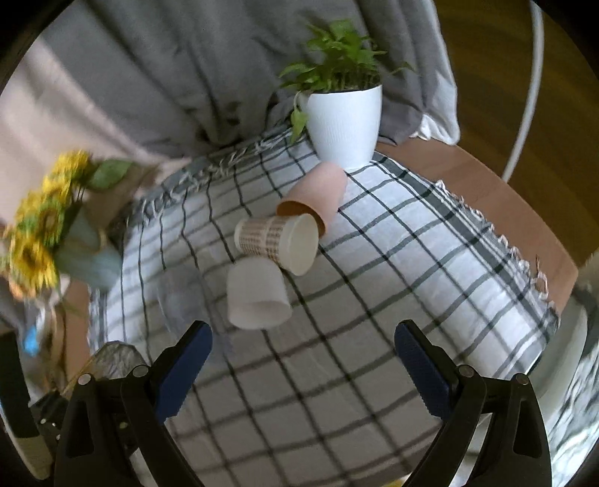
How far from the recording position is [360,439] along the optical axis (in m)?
0.173

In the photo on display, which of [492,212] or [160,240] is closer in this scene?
[492,212]

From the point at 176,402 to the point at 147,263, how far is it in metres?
0.381

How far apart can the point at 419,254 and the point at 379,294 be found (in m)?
0.078

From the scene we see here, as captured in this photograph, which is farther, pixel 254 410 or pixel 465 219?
pixel 465 219

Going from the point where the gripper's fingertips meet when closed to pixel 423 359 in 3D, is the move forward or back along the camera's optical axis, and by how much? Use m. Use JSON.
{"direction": "back", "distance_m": 0.052}

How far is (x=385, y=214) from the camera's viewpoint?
1.033 ft

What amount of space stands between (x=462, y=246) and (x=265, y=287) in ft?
0.863

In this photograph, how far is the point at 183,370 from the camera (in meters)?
0.076

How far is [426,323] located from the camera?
225mm

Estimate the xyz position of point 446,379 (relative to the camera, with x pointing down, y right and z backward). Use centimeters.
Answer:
(4.2, 5.0, -6.0)

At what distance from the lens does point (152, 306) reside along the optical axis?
1.002 ft

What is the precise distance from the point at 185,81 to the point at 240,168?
22.2cm

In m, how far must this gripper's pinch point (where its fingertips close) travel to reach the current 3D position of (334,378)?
0.128

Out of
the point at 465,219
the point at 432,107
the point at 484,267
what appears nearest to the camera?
the point at 484,267

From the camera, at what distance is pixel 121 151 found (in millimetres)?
335

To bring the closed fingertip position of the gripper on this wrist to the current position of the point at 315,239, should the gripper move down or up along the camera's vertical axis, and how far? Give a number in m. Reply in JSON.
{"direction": "up", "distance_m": 0.059}

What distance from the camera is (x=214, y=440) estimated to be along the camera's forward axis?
19.1 cm

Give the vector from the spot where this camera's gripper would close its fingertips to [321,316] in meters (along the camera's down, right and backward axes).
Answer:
(0.031, 0.020, -0.127)

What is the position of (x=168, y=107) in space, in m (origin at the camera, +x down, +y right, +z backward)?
(-0.273, -0.244, -0.301)

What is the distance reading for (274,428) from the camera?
0.639 ft

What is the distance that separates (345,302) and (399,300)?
0.208 feet

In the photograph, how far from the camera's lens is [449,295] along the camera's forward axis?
234 millimetres

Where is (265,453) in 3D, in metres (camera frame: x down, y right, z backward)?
(0.209, -0.040, -0.179)

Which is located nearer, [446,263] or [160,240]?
[446,263]

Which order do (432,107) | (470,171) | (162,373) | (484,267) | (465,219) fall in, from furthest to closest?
(432,107) → (470,171) → (465,219) → (484,267) → (162,373)

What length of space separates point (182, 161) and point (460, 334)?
1.945 feet
